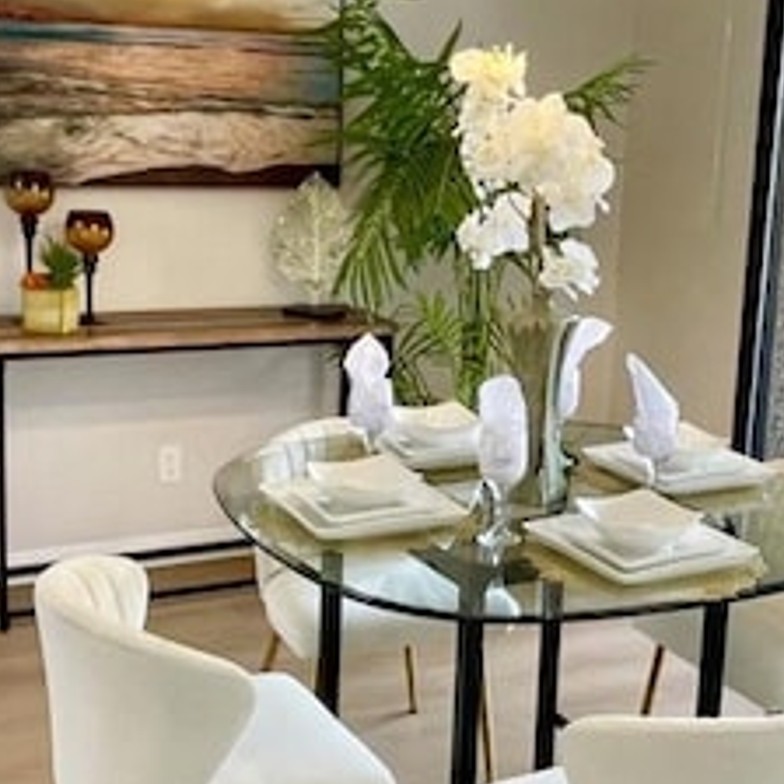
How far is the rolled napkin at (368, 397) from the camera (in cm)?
286.3
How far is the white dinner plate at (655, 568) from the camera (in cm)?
236.9
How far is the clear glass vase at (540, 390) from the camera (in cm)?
263.5
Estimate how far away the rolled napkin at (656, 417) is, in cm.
281.2
